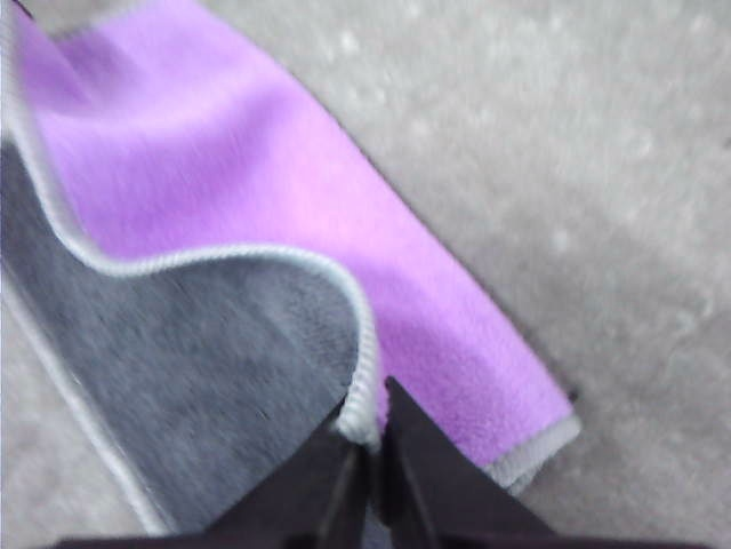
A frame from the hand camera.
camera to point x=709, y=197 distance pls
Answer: The camera is 7.6 inches from point x=709, y=197.
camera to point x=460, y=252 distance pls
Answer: The camera is 7.6 inches from point x=460, y=252.
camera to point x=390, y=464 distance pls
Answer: The camera is 3.9 inches from point x=390, y=464.
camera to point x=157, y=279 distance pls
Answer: The camera is 7.4 inches from point x=157, y=279.
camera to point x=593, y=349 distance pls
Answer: The camera is 7.0 inches from point x=593, y=349.
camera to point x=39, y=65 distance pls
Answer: The camera is 8.1 inches from point x=39, y=65.
